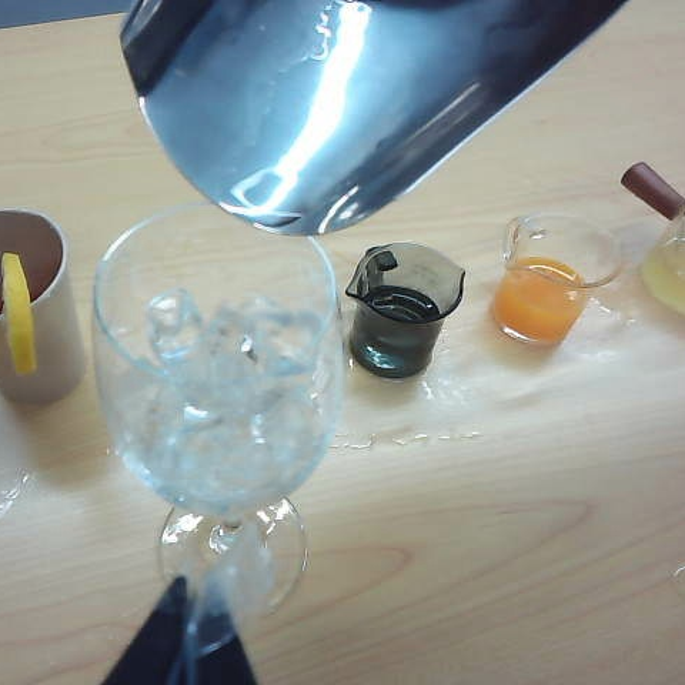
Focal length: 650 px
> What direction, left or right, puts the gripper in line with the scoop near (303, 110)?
right
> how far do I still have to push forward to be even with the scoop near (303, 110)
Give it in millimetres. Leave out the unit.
112
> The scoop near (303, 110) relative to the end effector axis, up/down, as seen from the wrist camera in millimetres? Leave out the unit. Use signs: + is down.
-51
